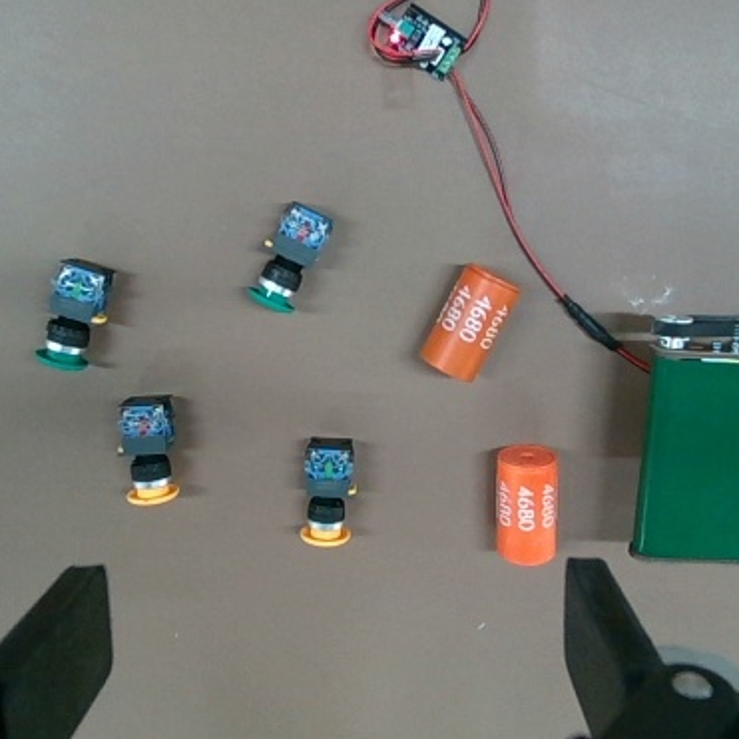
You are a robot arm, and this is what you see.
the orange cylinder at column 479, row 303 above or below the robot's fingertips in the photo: above
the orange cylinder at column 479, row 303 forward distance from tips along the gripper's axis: 15.5in
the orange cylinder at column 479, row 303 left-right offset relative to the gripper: right 2.9in
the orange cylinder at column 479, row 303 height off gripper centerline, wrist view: up 0.6in
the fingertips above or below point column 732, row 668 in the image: above
